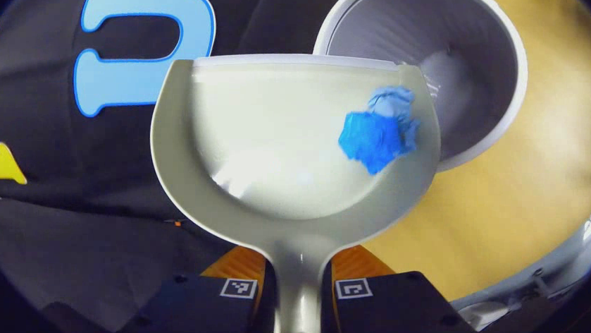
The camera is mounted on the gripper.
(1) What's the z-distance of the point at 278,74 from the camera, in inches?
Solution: 5.3 inches
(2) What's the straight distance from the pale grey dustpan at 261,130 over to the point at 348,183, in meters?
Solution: 0.068 meters
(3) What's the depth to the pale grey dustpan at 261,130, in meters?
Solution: 0.140 meters
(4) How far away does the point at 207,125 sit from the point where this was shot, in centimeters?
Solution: 14.0 centimeters
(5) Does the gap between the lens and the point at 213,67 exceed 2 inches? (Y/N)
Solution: Y
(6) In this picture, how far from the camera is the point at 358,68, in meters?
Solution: 0.131 meters
